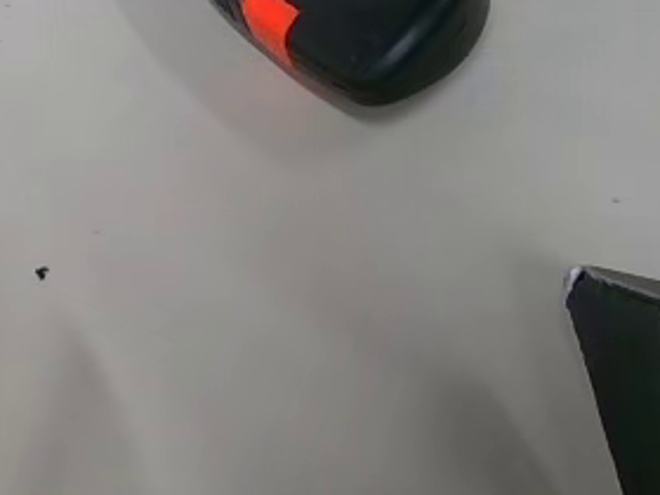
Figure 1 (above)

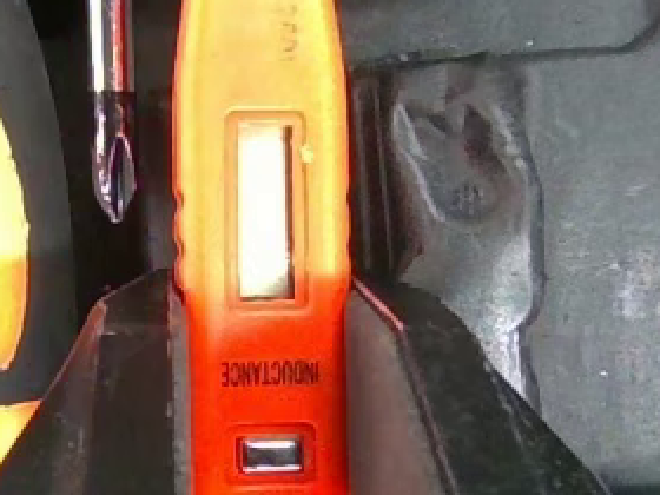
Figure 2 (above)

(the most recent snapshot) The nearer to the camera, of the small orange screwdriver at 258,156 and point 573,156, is the small orange screwdriver at 258,156.
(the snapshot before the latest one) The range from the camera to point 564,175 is thirteen centimetres.
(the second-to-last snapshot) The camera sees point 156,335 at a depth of thirteen centimetres.
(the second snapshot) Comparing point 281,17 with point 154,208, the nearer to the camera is point 281,17.
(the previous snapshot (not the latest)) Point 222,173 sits fourteen centimetres from the camera.
